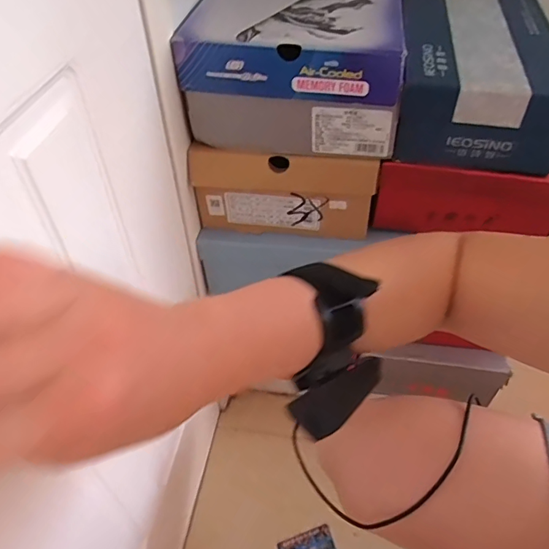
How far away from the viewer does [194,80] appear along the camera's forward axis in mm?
489

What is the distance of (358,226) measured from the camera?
0.60 metres

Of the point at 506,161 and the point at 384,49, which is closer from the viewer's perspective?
the point at 384,49

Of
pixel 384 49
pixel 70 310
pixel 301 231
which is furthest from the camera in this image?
pixel 301 231

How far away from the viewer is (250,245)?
2.043ft

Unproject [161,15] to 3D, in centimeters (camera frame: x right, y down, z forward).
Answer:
(-10.3, -23.8, 44.3)

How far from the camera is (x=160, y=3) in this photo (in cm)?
43.5

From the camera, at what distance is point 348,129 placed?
506 mm

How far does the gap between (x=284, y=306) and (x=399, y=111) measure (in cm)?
30.2

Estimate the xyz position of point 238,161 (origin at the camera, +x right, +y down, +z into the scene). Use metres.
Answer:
(-0.040, -0.130, 0.550)

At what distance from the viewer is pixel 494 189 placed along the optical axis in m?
0.54

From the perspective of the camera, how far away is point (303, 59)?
454 mm

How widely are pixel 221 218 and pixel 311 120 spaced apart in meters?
0.18

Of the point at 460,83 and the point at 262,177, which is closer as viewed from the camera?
the point at 460,83

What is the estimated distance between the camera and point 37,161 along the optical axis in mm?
309

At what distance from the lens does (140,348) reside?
0.20 meters

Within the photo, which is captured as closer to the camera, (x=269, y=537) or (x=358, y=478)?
(x=358, y=478)

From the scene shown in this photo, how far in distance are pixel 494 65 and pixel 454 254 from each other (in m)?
0.29

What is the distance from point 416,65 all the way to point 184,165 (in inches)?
10.74

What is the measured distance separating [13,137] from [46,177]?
0.04 metres

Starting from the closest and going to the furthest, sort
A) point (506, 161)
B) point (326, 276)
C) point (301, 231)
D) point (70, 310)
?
point (70, 310) → point (326, 276) → point (506, 161) → point (301, 231)

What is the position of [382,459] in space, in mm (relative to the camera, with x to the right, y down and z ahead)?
(127, 215, 555)

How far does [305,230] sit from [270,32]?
0.766 ft
